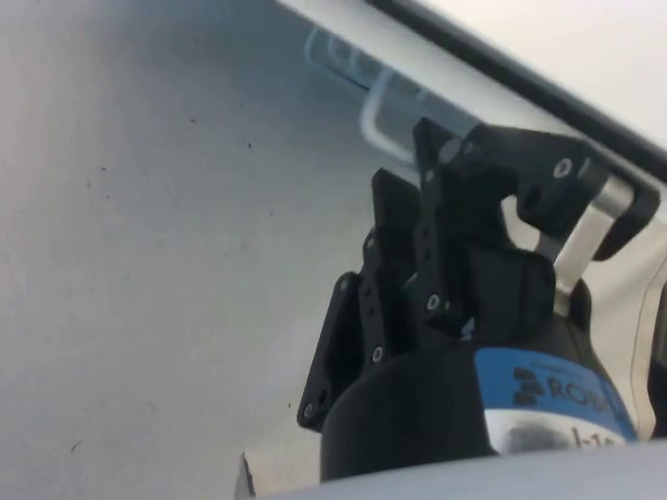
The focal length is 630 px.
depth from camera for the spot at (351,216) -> About 541 mm
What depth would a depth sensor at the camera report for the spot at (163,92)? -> About 481 mm
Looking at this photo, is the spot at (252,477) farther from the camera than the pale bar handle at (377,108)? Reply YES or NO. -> YES
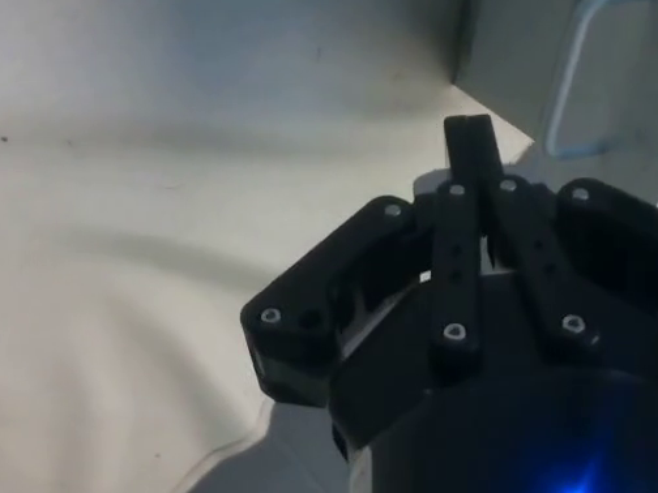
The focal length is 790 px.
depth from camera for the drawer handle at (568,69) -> About 275 mm
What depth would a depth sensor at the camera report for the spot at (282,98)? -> About 512 mm
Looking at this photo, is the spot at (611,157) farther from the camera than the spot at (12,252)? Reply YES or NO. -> NO
